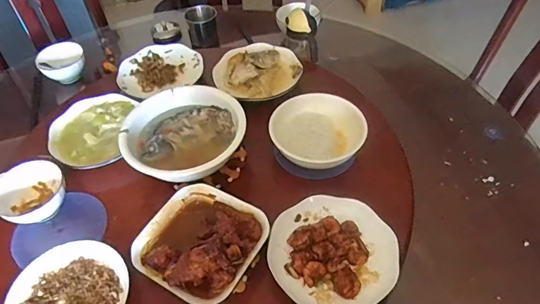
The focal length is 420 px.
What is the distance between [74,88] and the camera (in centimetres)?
104.4

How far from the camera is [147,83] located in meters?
0.923

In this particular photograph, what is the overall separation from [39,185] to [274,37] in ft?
2.238

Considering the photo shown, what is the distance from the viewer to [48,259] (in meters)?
0.652

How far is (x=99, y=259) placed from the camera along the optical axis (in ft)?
2.152

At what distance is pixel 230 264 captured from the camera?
60.0 centimetres

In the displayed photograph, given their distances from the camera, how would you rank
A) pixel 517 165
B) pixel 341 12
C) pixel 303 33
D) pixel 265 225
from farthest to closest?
pixel 341 12 > pixel 303 33 > pixel 517 165 > pixel 265 225

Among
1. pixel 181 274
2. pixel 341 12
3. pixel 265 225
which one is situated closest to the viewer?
pixel 181 274

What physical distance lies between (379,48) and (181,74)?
20.63 inches

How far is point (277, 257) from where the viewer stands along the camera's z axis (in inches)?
24.66

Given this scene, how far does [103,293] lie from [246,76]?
0.511m

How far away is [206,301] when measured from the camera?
57.8 cm

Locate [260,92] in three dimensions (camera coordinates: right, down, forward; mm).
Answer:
(-20, -126, 888)

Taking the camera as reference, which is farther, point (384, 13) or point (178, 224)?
point (384, 13)

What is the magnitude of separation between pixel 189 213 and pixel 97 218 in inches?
6.53

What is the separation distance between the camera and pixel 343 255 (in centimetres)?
63.6

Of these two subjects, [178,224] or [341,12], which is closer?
[178,224]

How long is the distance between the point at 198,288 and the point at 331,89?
0.502m

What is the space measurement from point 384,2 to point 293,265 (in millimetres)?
2271

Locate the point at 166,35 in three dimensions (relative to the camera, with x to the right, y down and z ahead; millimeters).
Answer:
(-285, -319, 1151)

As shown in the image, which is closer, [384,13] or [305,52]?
[305,52]

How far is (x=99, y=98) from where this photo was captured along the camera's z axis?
33.90 inches

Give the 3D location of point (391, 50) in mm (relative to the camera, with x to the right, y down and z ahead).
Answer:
(313, -263, 1094)
